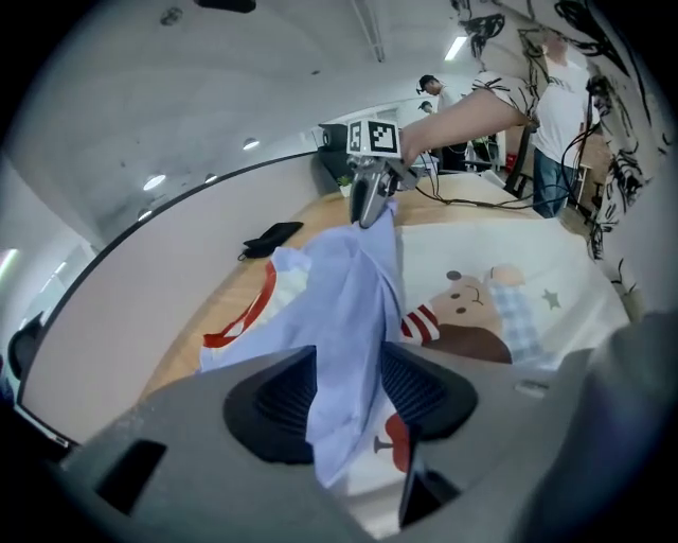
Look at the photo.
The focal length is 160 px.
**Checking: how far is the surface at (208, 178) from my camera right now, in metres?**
4.405 meters

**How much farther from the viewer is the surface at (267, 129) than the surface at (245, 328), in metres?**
3.625 meters

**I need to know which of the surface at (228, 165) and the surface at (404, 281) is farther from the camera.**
The surface at (228, 165)

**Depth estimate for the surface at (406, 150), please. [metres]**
0.249 meters

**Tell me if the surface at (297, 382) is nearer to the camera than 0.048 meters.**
No

